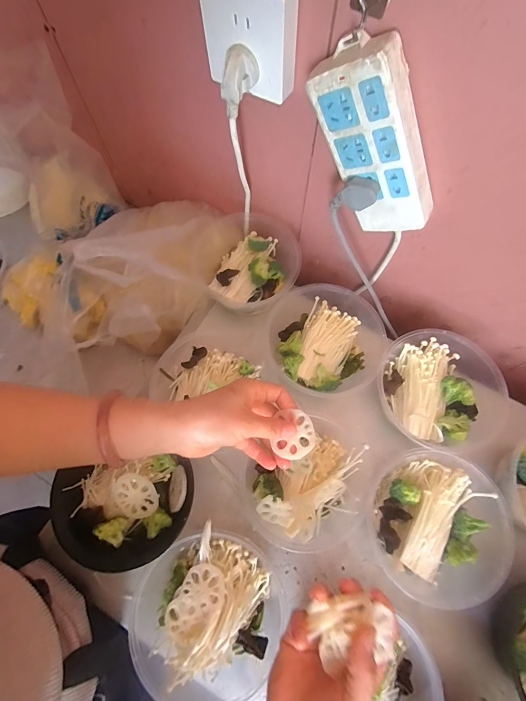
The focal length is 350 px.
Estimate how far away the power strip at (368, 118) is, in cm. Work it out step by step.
Opposite edges: (353, 30), (390, 232)
Real size ≈ 20.8 cm
Size in the image = √((390 − 353)² + (232 − 30)²) = 205 px
Depth = focal length × real size / size in the image = 350 × 20.8 / 205 = 35.5 cm
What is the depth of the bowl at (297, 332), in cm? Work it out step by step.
Opposite edges: (268, 340), (388, 340)
Real size ≈ 17.8 cm
Size in the image = 388 − 268 = 120 px
Depth = focal length × real size / size in the image = 350 × 17.8 / 120 = 51.9 cm
